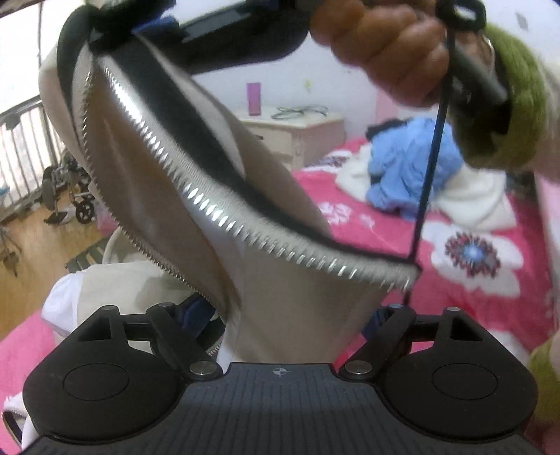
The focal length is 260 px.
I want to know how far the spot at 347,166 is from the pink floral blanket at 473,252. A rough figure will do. approx 324 millimeters
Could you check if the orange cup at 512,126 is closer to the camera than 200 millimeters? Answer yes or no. I can't spot any orange cup.
